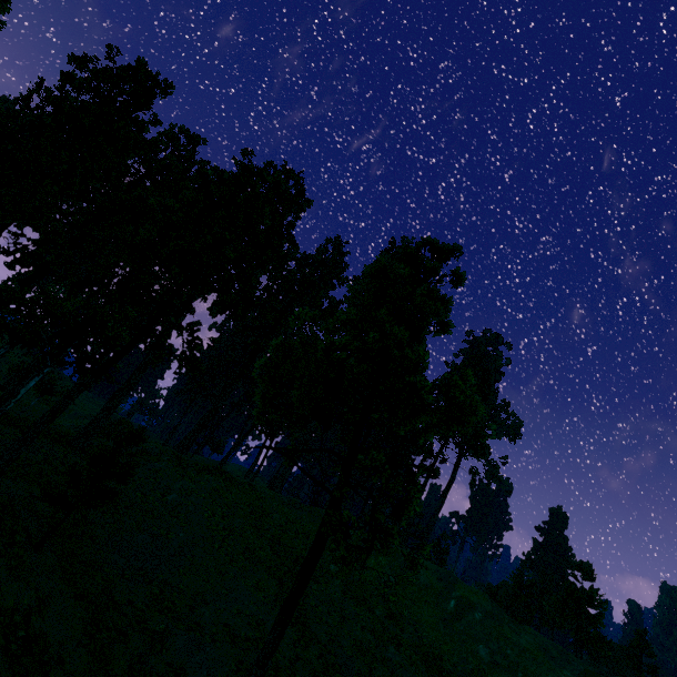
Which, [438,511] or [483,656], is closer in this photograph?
[483,656]

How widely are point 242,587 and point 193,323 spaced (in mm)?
16541

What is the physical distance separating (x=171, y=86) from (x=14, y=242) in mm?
34304

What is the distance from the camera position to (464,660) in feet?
90.8

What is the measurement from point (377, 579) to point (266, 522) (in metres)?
11.7

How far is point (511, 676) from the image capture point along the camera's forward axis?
27.3 meters

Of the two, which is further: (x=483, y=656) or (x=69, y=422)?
(x=69, y=422)

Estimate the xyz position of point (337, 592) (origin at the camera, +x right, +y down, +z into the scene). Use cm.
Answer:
(-1, 1973, 2744)

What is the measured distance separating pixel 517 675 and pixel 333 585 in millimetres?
15857

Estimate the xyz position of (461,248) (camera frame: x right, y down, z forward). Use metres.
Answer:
(6.21, -4.57, 17.94)

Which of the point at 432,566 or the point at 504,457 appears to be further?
the point at 504,457

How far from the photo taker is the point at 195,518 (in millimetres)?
24815

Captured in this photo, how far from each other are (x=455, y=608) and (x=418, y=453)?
26852 millimetres

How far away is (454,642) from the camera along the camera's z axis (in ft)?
96.8

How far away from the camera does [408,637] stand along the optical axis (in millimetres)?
27521

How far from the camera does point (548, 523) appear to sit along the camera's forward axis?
3025 inches

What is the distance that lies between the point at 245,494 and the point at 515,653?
26227 millimetres

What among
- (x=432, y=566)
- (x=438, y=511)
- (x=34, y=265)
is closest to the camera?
(x=432, y=566)

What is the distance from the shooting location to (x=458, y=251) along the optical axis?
1804 cm

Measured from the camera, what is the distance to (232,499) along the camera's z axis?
2882 centimetres

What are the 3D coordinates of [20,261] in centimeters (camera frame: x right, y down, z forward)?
(-4242, -1030, 4785)

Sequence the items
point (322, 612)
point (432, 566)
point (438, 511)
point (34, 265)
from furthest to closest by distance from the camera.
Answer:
point (438, 511) > point (34, 265) > point (432, 566) > point (322, 612)

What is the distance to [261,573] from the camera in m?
24.1
